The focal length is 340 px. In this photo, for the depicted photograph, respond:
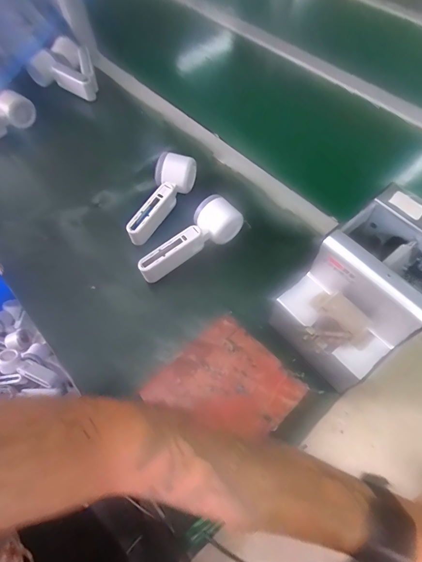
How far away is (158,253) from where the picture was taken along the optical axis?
1.520ft

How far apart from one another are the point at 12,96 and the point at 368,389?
0.625m

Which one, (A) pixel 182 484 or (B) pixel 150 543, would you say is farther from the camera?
(B) pixel 150 543

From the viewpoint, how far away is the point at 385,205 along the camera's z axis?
14.25 inches

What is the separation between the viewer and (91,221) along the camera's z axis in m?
0.524

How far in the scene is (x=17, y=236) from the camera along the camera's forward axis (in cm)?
49.8

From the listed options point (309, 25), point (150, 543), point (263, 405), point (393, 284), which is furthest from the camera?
point (309, 25)

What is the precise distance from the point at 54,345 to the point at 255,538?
44.7cm

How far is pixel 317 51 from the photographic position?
47.30 inches

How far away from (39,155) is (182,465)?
744 millimetres

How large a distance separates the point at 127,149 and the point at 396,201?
73.8cm

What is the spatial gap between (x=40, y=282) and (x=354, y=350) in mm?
474

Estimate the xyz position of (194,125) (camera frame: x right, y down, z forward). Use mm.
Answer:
(-33, -307, 665)

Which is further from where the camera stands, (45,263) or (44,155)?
(44,155)

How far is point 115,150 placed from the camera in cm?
89.6

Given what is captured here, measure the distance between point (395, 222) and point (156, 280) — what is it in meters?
0.310

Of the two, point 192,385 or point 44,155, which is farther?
point 44,155

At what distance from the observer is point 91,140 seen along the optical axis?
2.676ft

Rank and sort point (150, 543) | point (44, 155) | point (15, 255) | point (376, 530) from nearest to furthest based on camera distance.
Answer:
point (376, 530), point (150, 543), point (15, 255), point (44, 155)

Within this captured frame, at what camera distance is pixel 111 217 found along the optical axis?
21.17 inches

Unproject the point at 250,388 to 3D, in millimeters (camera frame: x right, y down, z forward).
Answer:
(44, 121, 381)

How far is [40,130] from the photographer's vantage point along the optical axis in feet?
2.175

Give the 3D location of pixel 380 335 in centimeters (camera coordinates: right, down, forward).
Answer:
(17.8, 5.8, 35.6)
